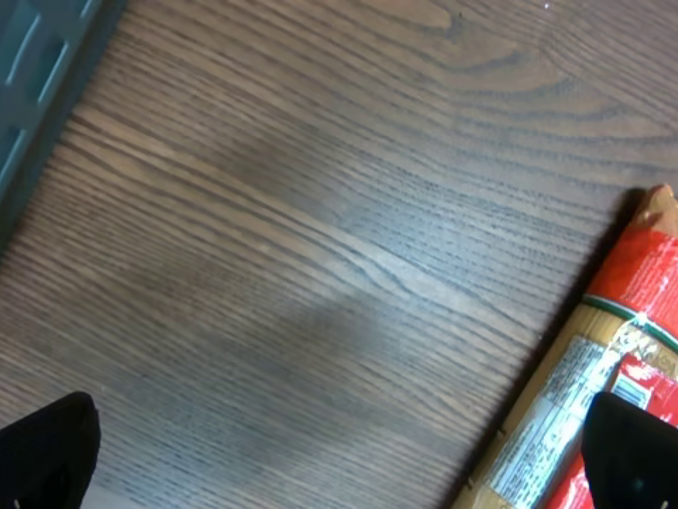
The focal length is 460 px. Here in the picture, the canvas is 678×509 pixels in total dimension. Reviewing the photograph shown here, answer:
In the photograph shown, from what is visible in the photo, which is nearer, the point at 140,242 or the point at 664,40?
the point at 140,242

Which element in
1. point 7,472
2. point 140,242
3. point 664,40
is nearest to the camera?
point 7,472

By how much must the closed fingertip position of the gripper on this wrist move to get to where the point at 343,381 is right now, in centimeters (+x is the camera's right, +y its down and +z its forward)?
(0.4, 2.8, 12.9)

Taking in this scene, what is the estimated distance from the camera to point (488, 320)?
0.755 feet

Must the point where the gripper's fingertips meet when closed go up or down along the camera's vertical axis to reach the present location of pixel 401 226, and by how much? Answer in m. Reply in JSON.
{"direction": "up", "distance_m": 0.047}

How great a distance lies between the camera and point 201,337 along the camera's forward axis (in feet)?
0.717

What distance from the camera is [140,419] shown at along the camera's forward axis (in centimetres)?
21.6

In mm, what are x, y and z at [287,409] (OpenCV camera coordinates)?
(-25, 75, 222)

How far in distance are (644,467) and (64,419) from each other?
99 mm

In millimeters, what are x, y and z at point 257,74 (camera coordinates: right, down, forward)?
(-39, -87, 221)

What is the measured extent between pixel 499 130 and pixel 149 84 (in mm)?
173

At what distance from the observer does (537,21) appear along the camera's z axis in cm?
23.3

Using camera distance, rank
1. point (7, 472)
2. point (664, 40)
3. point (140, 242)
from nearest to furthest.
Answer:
point (7, 472)
point (140, 242)
point (664, 40)

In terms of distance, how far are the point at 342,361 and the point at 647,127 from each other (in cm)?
19.8

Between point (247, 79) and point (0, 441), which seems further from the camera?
point (247, 79)

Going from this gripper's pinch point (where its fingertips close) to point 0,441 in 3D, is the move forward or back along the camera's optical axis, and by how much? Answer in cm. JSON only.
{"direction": "back", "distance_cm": 2.5}

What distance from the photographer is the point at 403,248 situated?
227mm

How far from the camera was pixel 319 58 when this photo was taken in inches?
8.81

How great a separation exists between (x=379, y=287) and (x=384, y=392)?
0.169 ft

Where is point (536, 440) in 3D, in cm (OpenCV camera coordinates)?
(8.8, 8.3, 20.4)

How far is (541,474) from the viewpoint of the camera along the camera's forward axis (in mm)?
200

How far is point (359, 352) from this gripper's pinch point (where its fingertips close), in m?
0.131

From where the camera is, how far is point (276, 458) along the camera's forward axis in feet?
0.726

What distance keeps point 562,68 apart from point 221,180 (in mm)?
181

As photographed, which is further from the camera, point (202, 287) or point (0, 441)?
point (202, 287)

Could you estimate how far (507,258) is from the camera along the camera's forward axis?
0.758 ft
